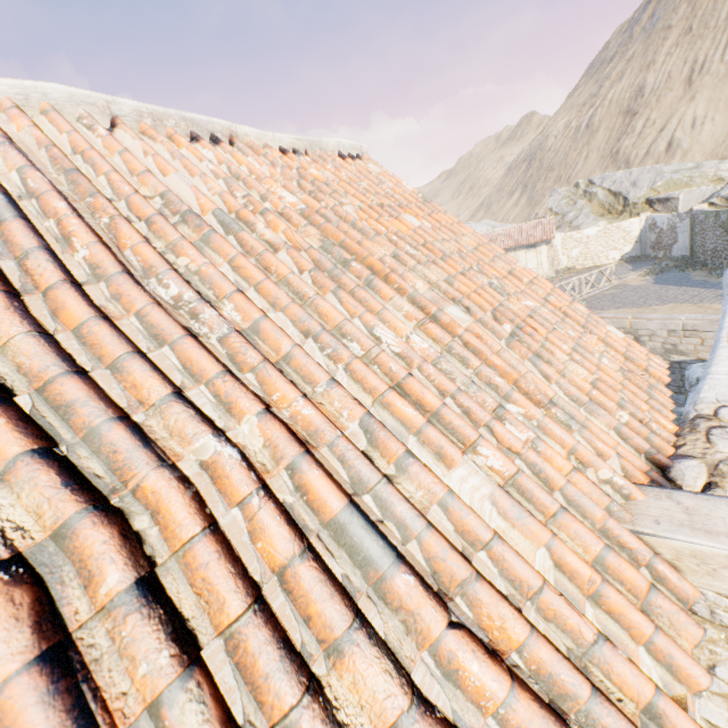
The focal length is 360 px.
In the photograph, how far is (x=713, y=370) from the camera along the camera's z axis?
3.41 meters

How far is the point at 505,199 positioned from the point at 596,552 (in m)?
87.5

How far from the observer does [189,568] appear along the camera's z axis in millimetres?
936

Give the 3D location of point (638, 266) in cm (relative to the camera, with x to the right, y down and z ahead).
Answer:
(1886, -668, 2498)

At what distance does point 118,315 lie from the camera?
142cm

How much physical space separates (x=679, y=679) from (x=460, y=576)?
89 centimetres

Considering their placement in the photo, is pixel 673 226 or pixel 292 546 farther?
pixel 673 226

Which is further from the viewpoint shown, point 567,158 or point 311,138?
point 567,158

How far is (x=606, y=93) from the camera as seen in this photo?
6162 cm

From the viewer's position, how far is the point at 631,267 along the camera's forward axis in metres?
25.2

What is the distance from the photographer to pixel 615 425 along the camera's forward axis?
2352 millimetres

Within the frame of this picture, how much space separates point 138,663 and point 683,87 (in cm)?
7364

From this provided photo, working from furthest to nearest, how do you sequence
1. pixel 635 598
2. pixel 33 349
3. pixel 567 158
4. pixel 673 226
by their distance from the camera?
pixel 567 158, pixel 673 226, pixel 635 598, pixel 33 349

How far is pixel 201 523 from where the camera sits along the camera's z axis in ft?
3.23

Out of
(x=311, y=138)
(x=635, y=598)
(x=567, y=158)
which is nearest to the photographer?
(x=635, y=598)

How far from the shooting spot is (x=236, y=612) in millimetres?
886

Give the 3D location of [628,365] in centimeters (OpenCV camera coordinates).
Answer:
(241, 2, 332)

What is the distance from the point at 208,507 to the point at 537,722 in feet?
3.51

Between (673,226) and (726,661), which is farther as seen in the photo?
(673,226)

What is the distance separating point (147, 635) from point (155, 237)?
1751 millimetres

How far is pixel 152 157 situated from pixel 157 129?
0.56 metres

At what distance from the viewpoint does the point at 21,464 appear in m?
0.92

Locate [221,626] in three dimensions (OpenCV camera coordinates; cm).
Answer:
(-35, 64, 88)
